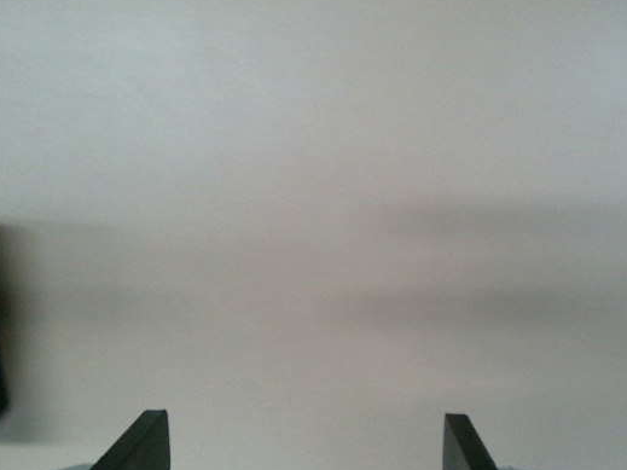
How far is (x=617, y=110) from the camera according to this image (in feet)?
1.31

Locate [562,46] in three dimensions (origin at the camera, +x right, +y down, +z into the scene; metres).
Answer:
(0.214, -0.162, 0.393)

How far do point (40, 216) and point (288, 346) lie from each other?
273 millimetres

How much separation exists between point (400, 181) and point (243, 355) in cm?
23.5

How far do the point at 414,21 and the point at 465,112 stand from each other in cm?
9.0

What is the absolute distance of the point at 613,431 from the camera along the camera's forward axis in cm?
45.7

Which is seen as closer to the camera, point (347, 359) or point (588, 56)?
point (588, 56)

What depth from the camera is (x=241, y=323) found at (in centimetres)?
47.2

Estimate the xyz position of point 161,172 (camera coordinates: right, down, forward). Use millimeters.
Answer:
(-142, -58, 450)

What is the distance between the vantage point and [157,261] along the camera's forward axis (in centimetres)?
46.7

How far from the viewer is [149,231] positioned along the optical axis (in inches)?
18.19

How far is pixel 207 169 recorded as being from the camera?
0.45 m

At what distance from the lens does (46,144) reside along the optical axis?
45.5 centimetres

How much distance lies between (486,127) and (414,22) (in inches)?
4.32

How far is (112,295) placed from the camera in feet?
1.57

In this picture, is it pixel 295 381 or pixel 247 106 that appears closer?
pixel 247 106

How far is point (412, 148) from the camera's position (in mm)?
422

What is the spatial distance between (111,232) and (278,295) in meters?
0.17

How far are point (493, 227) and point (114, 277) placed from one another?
0.37 meters

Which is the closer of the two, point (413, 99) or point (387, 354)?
point (413, 99)

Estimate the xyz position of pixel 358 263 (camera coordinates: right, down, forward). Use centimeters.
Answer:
(4.3, 2.8, 44.8)
